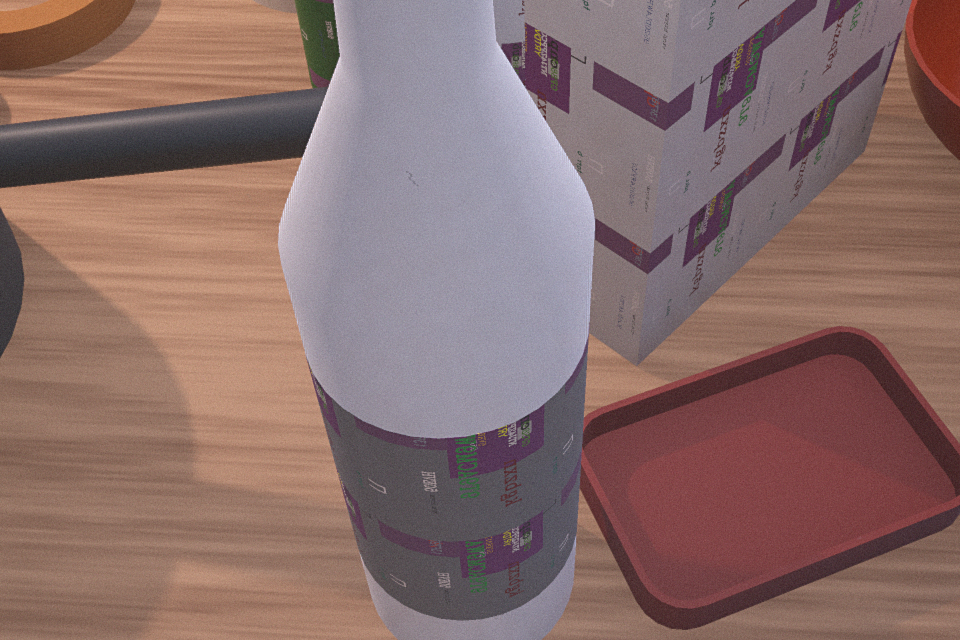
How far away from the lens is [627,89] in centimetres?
36.8

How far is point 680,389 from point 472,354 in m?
0.209

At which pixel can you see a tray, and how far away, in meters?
(766,475), 0.435 meters

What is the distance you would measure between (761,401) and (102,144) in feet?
0.875

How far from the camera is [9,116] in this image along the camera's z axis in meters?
0.583

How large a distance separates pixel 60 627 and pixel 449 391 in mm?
228

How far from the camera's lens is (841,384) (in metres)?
0.459

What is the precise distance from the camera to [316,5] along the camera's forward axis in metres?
0.522

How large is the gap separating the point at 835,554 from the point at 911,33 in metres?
0.244

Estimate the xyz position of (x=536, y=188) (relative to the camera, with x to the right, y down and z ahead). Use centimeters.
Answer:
(1.2, -2.8, 24.4)

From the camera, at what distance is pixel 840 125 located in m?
0.495

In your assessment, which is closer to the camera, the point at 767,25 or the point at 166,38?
the point at 767,25

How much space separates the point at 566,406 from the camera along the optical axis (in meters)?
0.296

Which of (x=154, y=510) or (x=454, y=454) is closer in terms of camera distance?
(x=454, y=454)

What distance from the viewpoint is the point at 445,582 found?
13.51 inches

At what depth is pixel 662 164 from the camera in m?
0.380

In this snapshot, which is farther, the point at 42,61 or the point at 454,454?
the point at 42,61

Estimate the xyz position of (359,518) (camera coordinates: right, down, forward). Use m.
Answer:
(-0.036, 0.059, 0.340)
